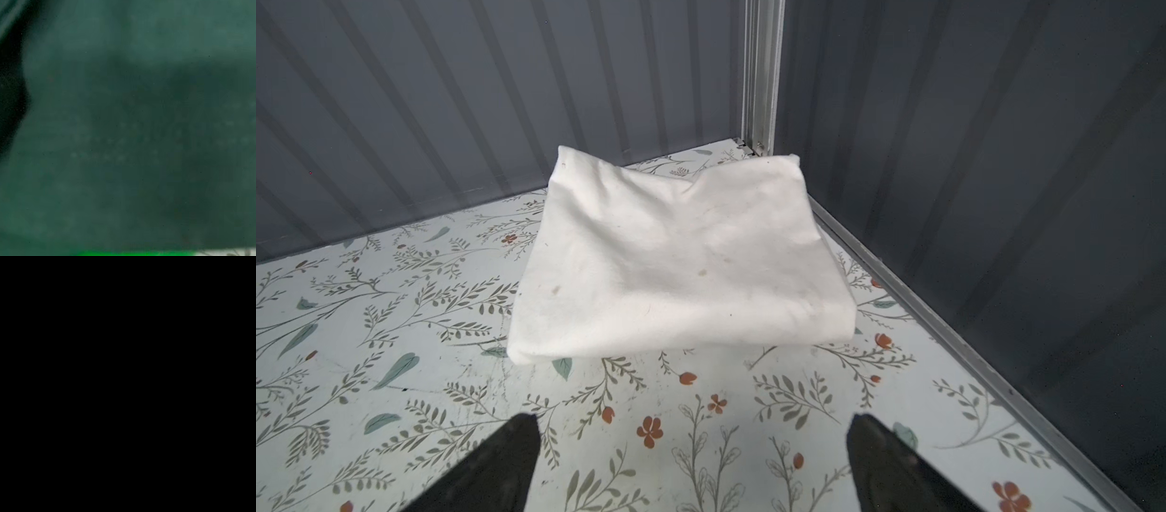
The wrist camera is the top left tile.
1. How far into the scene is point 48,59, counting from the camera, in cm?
7.8 cm.
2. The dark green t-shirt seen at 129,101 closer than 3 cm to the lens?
Nope.
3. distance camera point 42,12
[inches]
3.4 in.
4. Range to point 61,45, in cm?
7.4 cm.
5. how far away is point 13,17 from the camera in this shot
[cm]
8.8 cm.
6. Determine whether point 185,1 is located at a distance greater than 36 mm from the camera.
Yep.
